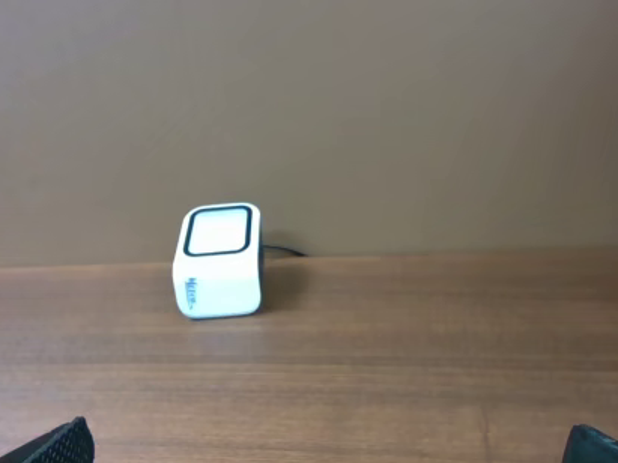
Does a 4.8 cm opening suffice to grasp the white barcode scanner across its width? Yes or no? no
